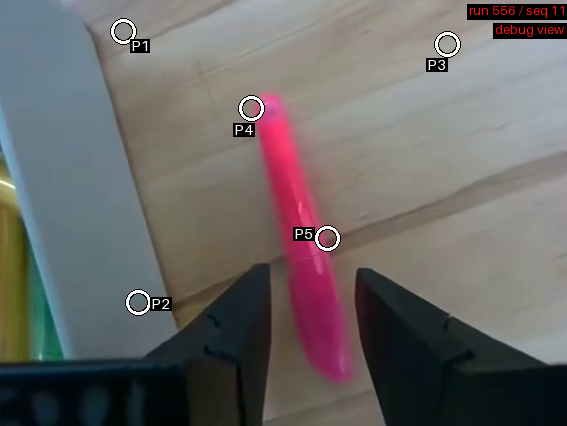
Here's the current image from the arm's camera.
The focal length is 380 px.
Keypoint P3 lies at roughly 0.11 m from the camera.
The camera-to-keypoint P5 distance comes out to 0.12 m.
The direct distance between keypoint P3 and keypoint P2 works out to 0.12 m.
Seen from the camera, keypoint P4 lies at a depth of 0.12 m.
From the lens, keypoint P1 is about 0.12 m away.
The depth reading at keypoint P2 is 0.11 m.
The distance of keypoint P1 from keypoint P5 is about 0.09 m.
